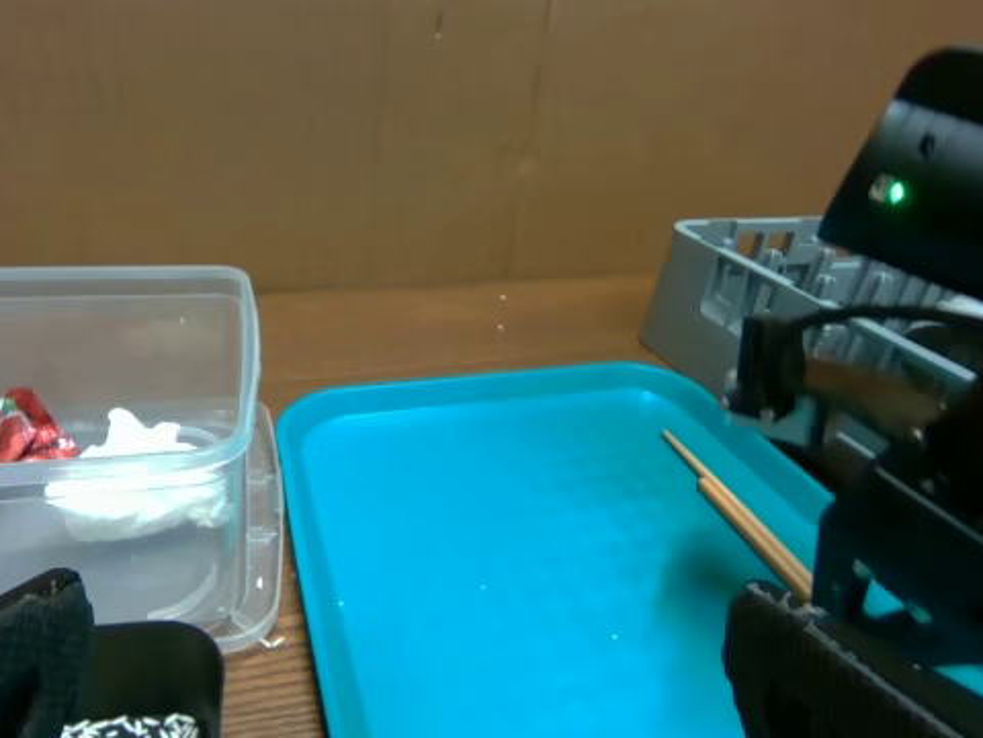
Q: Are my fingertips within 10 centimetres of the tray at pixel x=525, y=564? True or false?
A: false
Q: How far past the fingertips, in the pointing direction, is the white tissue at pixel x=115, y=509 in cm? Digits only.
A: 12.7
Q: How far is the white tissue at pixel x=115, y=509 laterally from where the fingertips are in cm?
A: 10.9 to the left
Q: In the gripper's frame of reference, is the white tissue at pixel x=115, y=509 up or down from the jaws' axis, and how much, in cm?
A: 8.1 down
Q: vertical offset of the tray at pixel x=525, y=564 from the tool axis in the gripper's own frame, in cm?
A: 16.4 down
